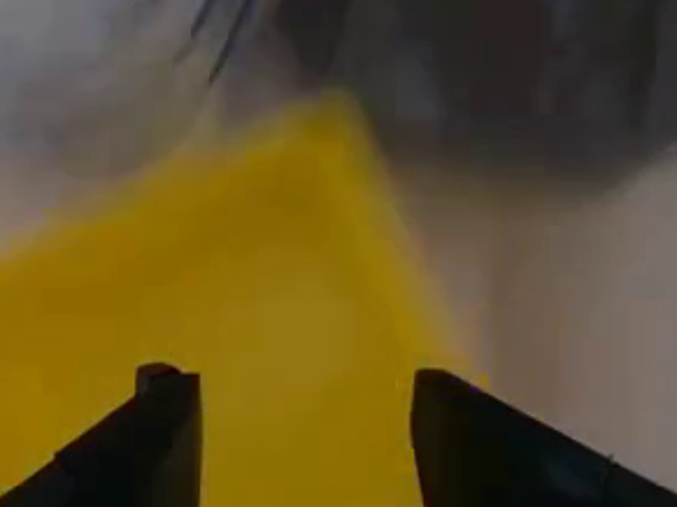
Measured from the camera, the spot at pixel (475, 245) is 0.279 m away.
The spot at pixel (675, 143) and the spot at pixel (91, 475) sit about 0.265 m from each other.
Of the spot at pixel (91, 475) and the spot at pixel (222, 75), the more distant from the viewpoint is the spot at pixel (222, 75).
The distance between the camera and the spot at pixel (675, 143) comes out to 0.284 m.
